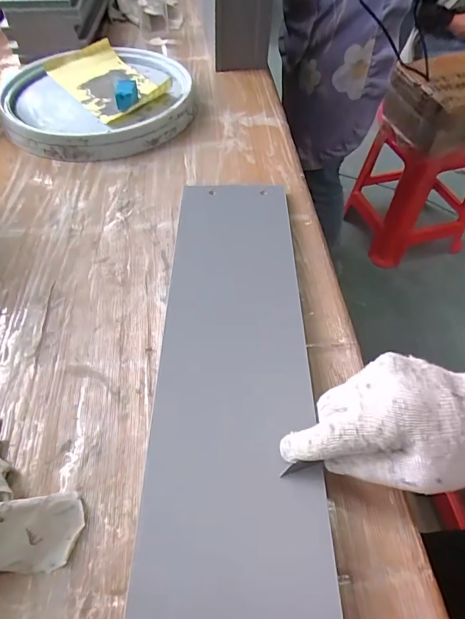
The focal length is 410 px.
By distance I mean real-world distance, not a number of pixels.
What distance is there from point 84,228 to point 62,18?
517 millimetres

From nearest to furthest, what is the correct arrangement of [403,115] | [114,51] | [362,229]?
[114,51] < [403,115] < [362,229]

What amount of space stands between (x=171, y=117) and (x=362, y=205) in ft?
4.194

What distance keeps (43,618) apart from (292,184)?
1.643ft

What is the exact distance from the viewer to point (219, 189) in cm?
51.5

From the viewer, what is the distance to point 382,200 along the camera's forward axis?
186.8 centimetres

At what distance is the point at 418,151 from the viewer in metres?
1.310

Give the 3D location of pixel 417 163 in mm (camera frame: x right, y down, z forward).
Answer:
(611, -483, 1342)

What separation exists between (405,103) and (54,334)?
4.460 feet

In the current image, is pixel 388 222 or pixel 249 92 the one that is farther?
pixel 388 222

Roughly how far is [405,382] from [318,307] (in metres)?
0.166

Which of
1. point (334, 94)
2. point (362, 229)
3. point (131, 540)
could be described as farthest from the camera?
point (362, 229)

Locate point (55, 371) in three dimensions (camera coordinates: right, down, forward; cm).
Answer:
(-16.1, 5.7, 36.8)

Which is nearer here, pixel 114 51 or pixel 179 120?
pixel 179 120

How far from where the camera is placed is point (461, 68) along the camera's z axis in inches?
51.16

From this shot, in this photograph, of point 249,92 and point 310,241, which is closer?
point 310,241

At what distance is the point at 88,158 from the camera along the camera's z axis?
0.569 m

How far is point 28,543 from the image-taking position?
10.68 inches

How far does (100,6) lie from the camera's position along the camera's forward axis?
1.044 meters

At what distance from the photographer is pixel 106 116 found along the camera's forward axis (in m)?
0.610

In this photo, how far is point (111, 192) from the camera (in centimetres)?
53.4

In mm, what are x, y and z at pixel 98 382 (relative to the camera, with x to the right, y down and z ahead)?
(-121, 65, 363)

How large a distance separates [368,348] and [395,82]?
1036 millimetres
